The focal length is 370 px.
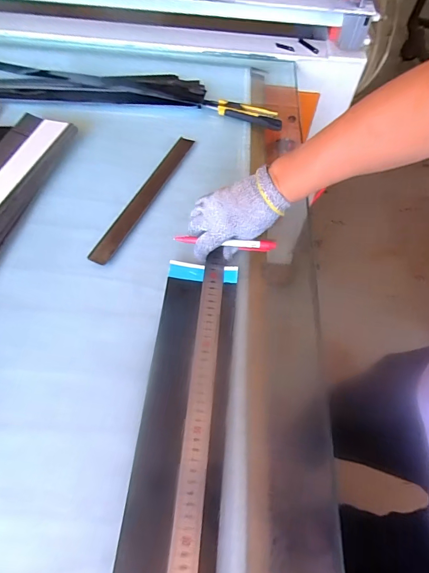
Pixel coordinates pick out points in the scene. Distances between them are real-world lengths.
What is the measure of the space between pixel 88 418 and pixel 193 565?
0.184 metres

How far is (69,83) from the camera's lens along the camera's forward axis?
0.724m

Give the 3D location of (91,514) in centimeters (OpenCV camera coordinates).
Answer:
(-12.5, 23.2, 37.7)

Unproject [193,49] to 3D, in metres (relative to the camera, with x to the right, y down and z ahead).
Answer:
(-0.048, -0.534, 0.822)

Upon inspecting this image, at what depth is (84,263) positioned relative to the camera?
531 mm

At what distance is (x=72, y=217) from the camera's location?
57.4 cm

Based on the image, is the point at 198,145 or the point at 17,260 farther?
the point at 198,145

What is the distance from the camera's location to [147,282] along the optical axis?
1.703 feet

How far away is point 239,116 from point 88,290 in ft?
1.436

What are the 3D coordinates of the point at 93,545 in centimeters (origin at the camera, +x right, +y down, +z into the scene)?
(-12.0, 25.6, 36.6)

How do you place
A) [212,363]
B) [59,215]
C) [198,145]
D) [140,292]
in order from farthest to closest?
[198,145] > [59,215] > [140,292] > [212,363]

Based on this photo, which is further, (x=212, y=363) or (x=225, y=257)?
(x=225, y=257)

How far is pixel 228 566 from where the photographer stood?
0.355 meters

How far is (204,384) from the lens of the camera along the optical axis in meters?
0.433

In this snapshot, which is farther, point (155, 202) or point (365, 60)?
point (365, 60)

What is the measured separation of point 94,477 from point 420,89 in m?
0.493

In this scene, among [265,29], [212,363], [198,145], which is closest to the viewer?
[212,363]

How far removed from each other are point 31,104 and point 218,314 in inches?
22.64

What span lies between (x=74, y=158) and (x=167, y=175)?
0.161m

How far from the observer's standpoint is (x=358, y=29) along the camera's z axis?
30.79 inches

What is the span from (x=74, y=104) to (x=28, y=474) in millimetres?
629

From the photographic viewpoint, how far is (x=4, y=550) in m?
0.354

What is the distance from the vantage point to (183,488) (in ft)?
1.240
